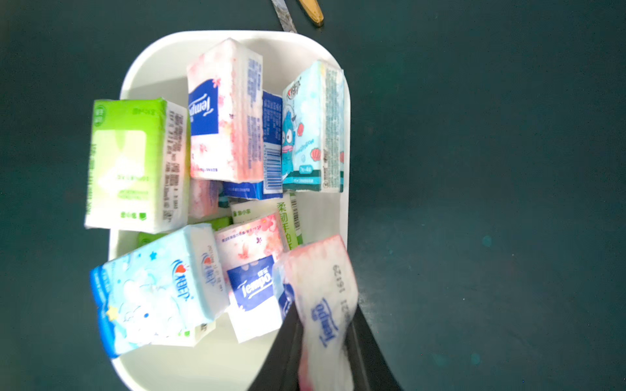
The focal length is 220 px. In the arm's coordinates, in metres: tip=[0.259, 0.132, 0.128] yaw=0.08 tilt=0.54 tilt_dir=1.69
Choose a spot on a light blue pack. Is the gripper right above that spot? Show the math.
Light blue pack: pixel (159, 289)
Going straight down, the gripper lands at: (329, 318)
Offset right in the image: about -0.101 m
Offset up in the image: about -0.002 m
Image right, in the arm's axes = (cos(yaw), sin(yaw)) = (cos(0.08), sin(0.08)) = (0.997, 0.080)
Image up, in the arm's axes = (-sin(yaw), cos(yaw)) = (-0.080, 0.997)
Move = offset right * image right + offset up * image up = -0.101 * (0.997, 0.080) + (-0.002) * (-0.080, 0.997) = (-0.101, -0.010) m
New position = tip + move = (0.259, 0.132) + (-0.101, -0.010) = (0.158, 0.122) m
Distance to move = sqrt((-0.101)^2 + (-0.010)^2) = 0.101 m
Lined up (within 0.02 m)? 0.101 >= 0.02, so no
